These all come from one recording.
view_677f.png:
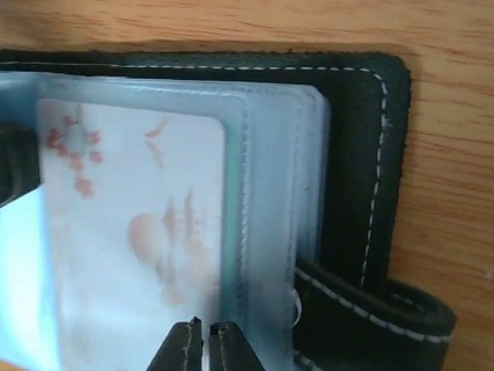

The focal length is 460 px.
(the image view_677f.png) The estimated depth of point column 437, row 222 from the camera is 3.3 in.
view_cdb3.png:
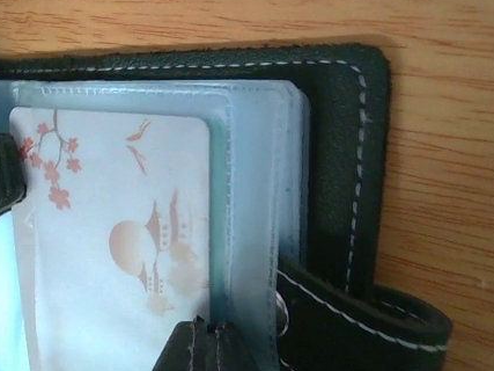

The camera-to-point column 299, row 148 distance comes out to 3.1 in.
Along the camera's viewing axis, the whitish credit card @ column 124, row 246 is 3.8 in out.
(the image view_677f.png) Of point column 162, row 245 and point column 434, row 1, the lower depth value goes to point column 434, row 1.
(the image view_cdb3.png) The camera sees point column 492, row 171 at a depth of 2.8 in.
